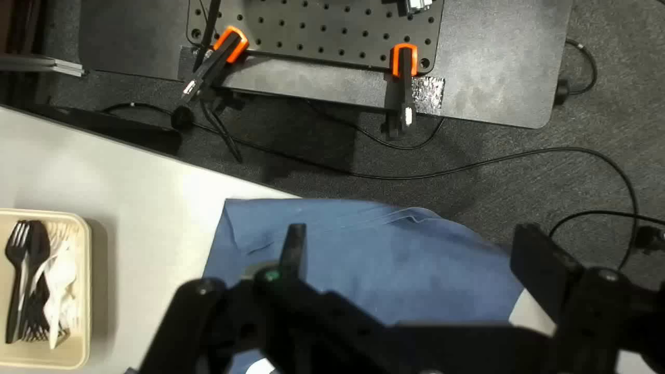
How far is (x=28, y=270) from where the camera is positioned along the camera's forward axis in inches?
21.63

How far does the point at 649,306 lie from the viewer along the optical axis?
11.0 cm

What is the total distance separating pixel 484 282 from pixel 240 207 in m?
0.367

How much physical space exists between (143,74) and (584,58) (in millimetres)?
1321

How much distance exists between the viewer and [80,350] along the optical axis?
556 mm

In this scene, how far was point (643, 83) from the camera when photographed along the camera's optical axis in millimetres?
1246

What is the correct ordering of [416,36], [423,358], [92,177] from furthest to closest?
[92,177], [416,36], [423,358]

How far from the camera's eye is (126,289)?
0.570 meters

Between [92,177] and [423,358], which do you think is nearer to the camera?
[423,358]

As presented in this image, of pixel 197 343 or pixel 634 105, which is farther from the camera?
pixel 634 105

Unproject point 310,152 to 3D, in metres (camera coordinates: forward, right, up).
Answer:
(1.338, -0.081, 0.122)

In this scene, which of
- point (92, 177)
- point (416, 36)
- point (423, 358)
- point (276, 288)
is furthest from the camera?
point (92, 177)

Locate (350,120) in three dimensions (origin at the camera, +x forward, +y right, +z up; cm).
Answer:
(131.2, 6.0, 23.2)

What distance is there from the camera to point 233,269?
1.829 feet

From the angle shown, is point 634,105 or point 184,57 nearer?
point 184,57

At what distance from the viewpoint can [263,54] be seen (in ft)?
1.717

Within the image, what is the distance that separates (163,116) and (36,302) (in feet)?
3.179

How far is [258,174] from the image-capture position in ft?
4.493

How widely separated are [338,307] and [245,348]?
0.042 meters

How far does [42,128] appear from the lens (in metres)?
0.544

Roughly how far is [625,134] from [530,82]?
1029mm

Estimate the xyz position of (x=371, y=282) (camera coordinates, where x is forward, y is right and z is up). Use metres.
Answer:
(0.562, 0.055, -0.140)

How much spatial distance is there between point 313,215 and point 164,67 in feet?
0.962
